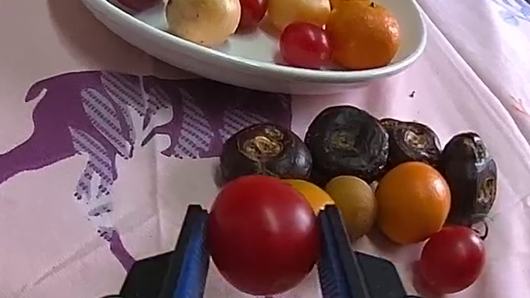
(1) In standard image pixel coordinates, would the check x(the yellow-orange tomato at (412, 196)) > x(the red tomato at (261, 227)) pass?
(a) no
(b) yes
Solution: (b) yes
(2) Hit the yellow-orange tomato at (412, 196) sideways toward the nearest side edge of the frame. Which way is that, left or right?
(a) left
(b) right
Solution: (b) right
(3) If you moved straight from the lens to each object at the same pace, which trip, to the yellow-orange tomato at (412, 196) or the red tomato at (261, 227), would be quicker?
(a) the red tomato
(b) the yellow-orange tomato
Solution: (a) the red tomato
